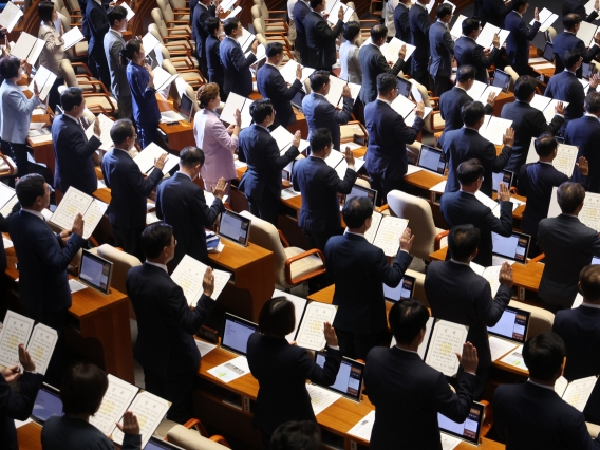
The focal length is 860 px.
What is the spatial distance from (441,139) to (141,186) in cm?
292

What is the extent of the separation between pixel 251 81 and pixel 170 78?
154 centimetres

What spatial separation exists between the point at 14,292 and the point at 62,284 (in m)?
0.86

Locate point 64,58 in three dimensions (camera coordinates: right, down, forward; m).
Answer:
(-3.02, -2.14, 11.01)

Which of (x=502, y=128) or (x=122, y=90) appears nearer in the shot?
(x=502, y=128)

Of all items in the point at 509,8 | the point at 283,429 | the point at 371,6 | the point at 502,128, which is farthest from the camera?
the point at 371,6

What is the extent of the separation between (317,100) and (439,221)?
163 centimetres

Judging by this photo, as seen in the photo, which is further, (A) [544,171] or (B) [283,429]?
(A) [544,171]

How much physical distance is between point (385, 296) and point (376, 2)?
33.3 ft

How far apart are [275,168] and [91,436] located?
4015 millimetres

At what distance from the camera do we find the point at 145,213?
6.99 m

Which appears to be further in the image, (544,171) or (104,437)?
(544,171)

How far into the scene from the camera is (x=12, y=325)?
4569 mm

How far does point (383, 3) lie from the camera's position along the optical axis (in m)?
14.2

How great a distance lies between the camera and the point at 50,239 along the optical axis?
5.32m

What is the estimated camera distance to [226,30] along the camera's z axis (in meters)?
9.91

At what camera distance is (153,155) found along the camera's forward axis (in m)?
6.88

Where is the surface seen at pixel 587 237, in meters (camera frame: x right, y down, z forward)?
(1.81, 0.08, 5.43)

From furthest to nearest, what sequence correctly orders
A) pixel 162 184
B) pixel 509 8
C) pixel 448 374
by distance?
pixel 509 8
pixel 162 184
pixel 448 374

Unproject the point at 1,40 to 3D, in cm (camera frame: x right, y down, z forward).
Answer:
(-418, -258, 1199)

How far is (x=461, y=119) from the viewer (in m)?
8.40

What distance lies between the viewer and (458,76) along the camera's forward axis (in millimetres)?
8299

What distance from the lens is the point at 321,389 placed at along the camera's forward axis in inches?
190
